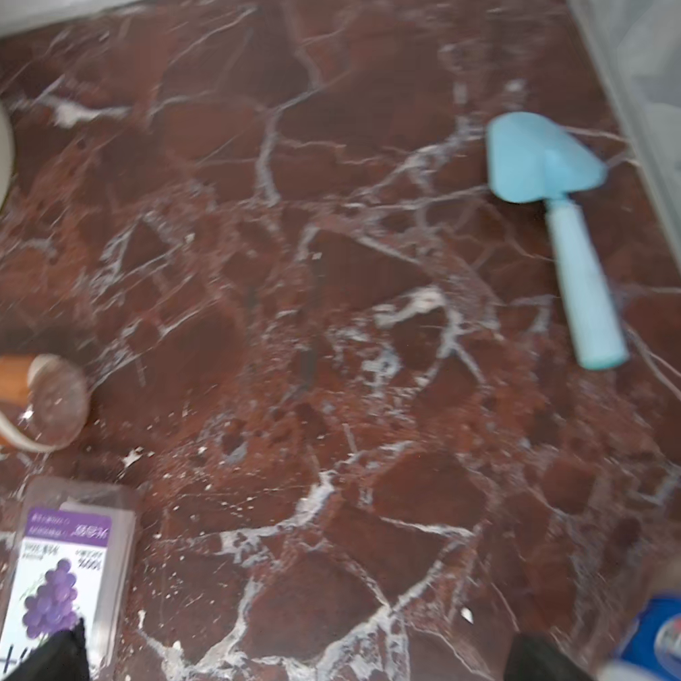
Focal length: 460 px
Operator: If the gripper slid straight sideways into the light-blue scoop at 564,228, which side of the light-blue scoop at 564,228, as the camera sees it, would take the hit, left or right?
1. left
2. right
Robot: 1.
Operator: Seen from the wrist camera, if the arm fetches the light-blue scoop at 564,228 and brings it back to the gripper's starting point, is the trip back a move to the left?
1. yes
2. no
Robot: 1.
